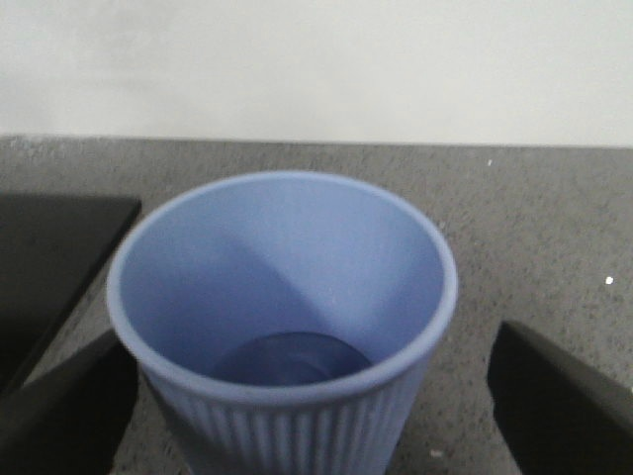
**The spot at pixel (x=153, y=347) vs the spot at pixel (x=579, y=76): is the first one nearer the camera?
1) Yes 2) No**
1)

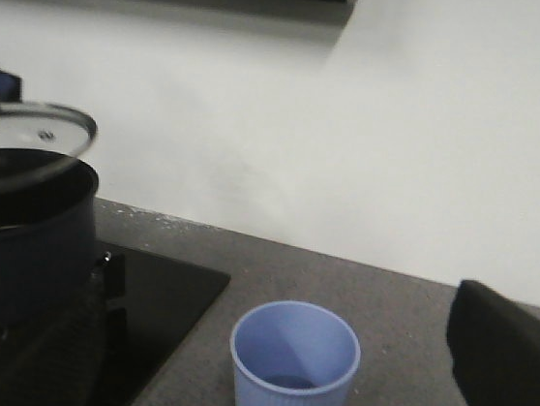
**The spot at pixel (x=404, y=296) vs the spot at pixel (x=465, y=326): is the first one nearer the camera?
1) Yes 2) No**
2)

